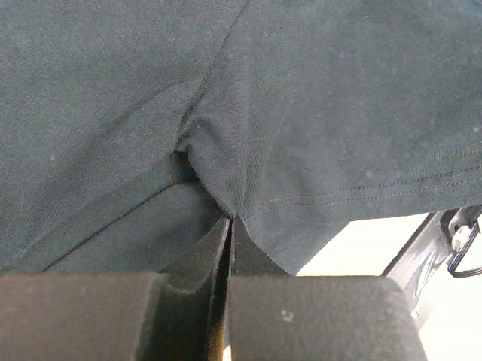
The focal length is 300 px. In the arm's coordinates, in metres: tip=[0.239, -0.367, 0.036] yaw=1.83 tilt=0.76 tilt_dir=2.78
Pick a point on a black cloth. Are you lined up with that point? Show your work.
Black cloth: at (302, 118)
Going straight down, the gripper lands at: (220, 213)
Error right in the picture ≈ 0.046 m
Error up in the picture ≈ 0.049 m
Picture right, in the arm's axes = (cos(yaw), sin(yaw)) = (cos(1.83), sin(1.83)) = (-0.256, 0.967)
Picture up, in the arm's axes = (-sin(yaw), cos(yaw)) = (-0.967, -0.256)
Move = error right × picture right + error up × picture up = 0.046 × (-0.256, 0.967) + 0.049 × (-0.967, -0.256) = (-0.059, 0.032) m
Goal = tip + move = (0.239, -0.367) + (-0.059, 0.032) = (0.180, -0.335) m
Length of the move = √((-0.059)² + 0.032²) = 0.067 m
Lined up (within 0.02 m)? 0.067 ≥ 0.02, so no
